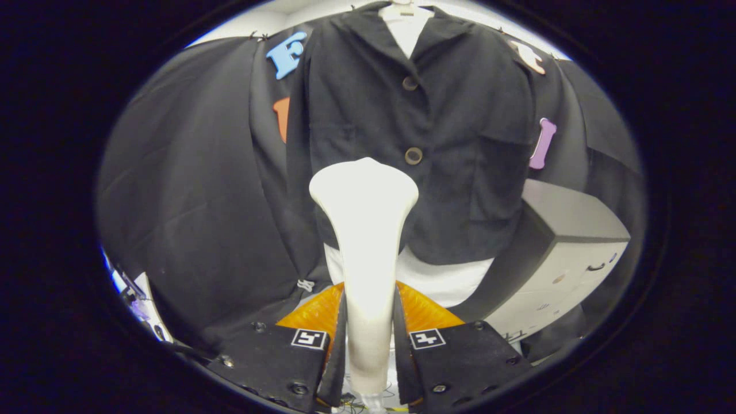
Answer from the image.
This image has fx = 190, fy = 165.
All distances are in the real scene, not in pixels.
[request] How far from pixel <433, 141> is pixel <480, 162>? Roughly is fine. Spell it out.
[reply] Three inches
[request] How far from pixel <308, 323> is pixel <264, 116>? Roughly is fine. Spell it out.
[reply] Thirty-six inches
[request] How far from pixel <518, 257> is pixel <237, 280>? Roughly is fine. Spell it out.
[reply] Fifty-two inches
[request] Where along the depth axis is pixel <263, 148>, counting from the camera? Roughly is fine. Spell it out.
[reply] Twenty-eight inches
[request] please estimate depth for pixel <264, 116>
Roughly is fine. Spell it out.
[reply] Twenty-five inches
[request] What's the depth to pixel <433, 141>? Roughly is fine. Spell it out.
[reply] Eight inches
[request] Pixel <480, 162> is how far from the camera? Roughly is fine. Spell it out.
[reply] Nine inches
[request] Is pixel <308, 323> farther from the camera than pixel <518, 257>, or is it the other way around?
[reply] Pixel <518, 257>
